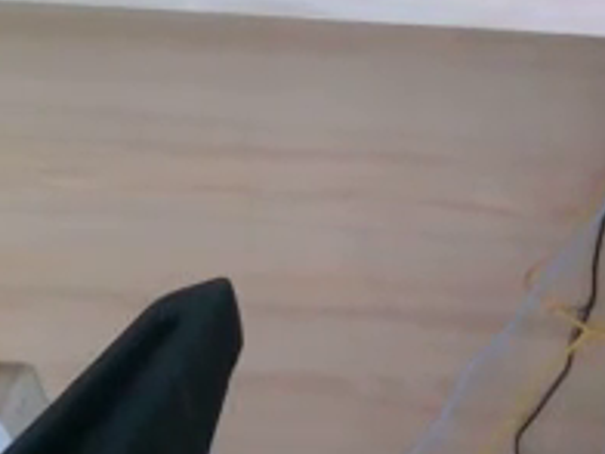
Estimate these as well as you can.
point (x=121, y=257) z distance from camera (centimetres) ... 115
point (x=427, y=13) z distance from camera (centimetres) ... 34
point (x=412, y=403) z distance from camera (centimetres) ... 121
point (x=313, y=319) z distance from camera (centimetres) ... 115
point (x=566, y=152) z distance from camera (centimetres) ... 93
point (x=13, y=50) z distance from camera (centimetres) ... 101
